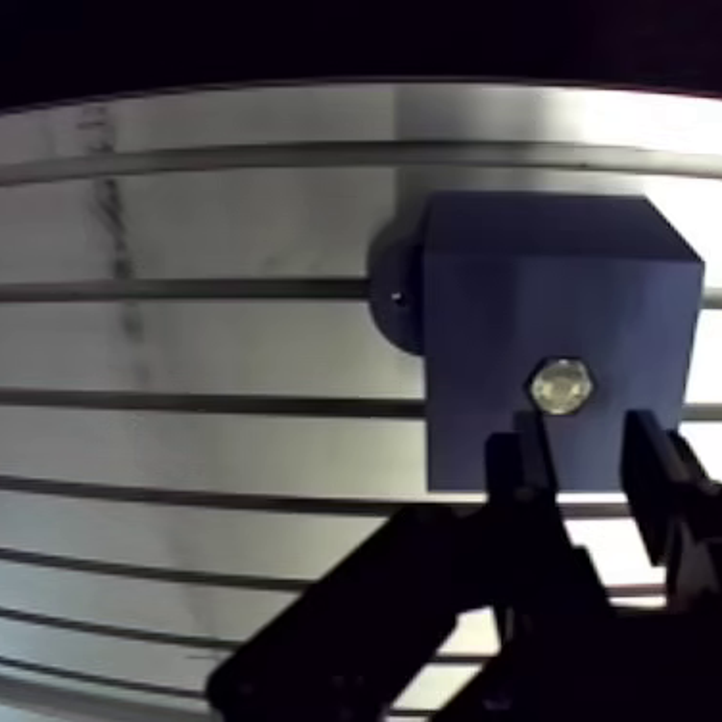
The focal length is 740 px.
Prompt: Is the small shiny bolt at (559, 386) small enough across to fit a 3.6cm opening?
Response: Yes.

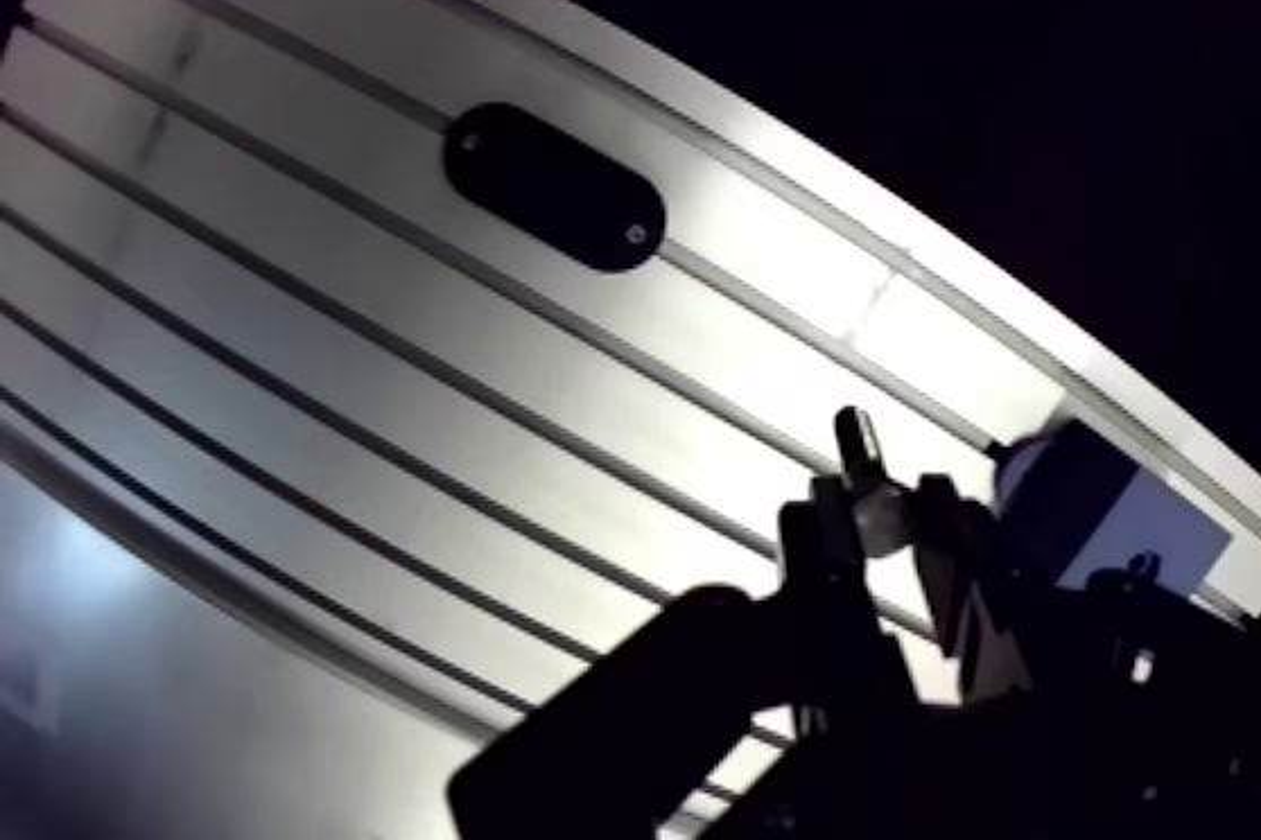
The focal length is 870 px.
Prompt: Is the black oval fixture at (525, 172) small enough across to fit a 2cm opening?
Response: No.

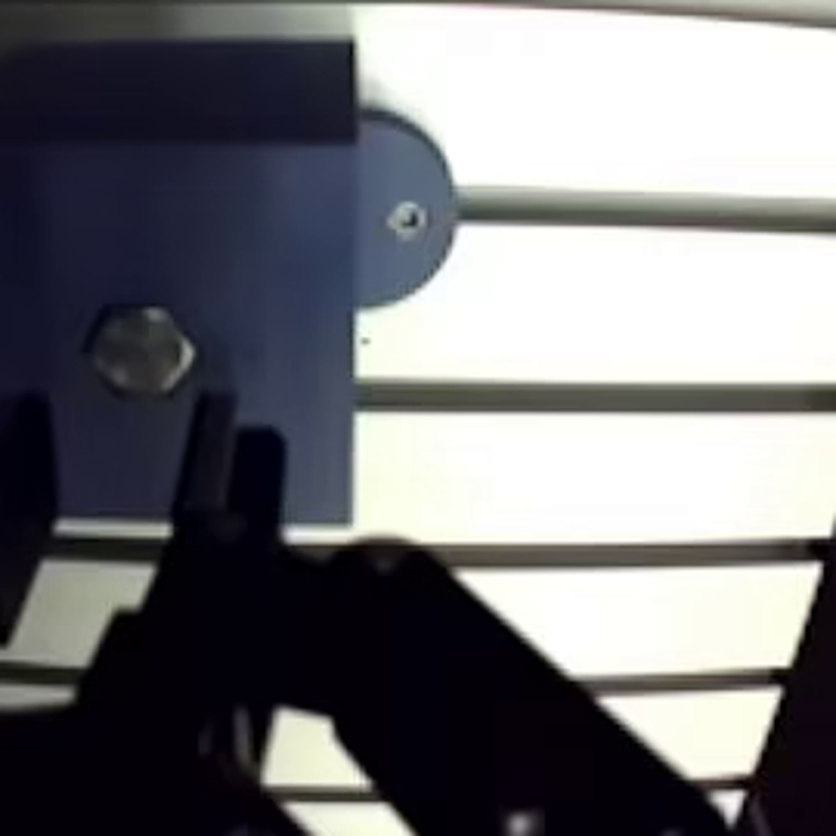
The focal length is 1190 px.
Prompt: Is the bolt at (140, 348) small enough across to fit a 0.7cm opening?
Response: No.

